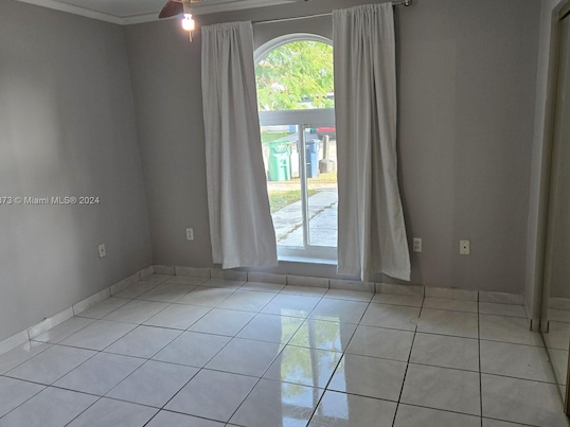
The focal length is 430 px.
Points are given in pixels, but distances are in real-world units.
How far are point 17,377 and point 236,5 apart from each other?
9.81 feet

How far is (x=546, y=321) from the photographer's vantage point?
259 cm

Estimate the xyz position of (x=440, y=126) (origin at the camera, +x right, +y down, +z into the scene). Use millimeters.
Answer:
(1134, -635, 3072)

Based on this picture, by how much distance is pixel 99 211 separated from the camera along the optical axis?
3698 millimetres

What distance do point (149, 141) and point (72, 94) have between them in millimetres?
773

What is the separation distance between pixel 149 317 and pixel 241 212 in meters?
1.10

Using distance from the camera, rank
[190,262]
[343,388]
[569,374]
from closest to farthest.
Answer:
[569,374]
[343,388]
[190,262]

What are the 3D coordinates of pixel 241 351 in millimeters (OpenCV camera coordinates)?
(-281, 886, 2809)

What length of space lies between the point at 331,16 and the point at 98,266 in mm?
2784

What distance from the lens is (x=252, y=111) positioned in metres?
3.47

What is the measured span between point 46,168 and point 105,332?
1.27 m

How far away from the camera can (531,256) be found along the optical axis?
287 cm

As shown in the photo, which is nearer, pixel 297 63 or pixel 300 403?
pixel 300 403

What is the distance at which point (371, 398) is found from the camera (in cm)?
226

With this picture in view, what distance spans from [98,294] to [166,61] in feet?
6.81

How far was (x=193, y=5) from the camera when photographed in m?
3.42

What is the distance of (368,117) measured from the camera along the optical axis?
3.10m

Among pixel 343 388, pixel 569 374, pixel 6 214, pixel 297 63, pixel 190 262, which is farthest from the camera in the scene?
pixel 190 262

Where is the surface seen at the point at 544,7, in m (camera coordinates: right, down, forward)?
(1.64, -1.30, 2.61)

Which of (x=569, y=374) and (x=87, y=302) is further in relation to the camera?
(x=87, y=302)

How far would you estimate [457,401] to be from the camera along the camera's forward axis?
86.1 inches

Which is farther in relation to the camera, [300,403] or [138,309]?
[138,309]

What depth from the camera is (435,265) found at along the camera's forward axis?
10.9 ft
